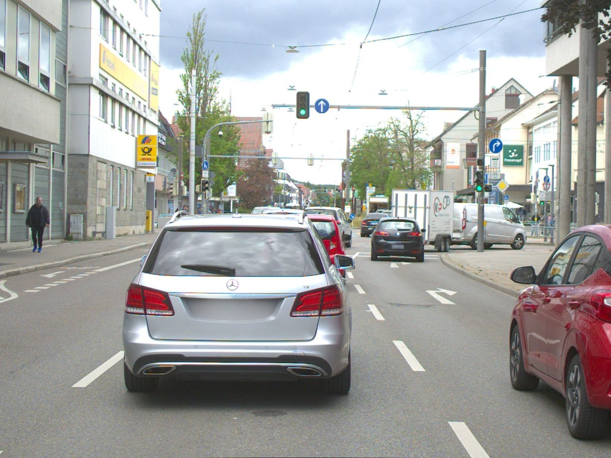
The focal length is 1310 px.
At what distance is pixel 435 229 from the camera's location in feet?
169

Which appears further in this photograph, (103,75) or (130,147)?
(130,147)

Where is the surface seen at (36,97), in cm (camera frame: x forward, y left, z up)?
(4078, 841, 407)

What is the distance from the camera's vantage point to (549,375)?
34.6ft

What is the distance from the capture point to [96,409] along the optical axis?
32.8 feet

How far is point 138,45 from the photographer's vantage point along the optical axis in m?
64.9

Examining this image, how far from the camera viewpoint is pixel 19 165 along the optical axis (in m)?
42.9

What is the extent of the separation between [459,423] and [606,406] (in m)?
1.45

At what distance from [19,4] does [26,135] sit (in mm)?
5559

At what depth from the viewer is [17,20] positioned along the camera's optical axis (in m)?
38.9

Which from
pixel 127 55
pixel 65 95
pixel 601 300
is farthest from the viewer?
pixel 127 55

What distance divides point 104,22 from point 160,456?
155 feet

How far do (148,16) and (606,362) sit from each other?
61.2 m

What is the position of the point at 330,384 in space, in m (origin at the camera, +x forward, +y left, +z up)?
(9.54, -0.19, -1.12)

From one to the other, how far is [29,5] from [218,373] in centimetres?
3315

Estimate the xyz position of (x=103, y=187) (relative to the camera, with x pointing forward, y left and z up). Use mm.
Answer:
(54432, 8416, 1696)

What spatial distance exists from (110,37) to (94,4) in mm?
2200

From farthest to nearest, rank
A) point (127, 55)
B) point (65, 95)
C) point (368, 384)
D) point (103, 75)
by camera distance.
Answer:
point (127, 55) → point (103, 75) → point (65, 95) → point (368, 384)

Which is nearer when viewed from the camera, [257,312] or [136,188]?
[257,312]

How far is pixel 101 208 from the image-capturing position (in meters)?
54.3

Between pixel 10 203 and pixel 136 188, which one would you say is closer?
pixel 10 203

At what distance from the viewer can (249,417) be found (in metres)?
9.63

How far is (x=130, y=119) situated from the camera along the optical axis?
6255cm
